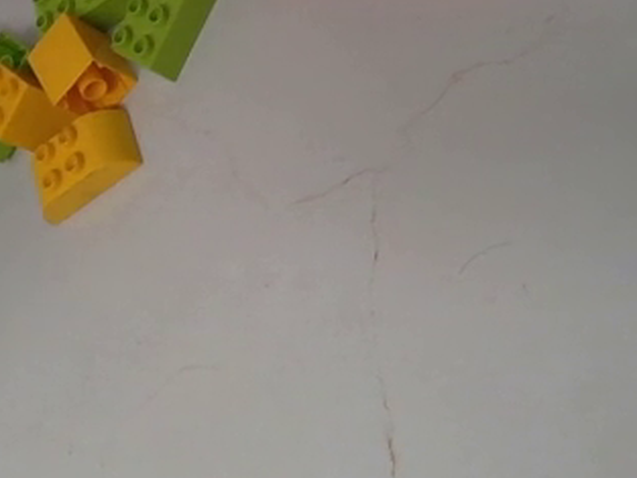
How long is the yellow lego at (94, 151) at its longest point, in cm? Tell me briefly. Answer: Approximately 5.5 centimetres.
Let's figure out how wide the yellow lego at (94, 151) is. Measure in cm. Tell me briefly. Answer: Around 3.4 centimetres across.
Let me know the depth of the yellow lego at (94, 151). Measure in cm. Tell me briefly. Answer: Somewhere near 38.1 centimetres.
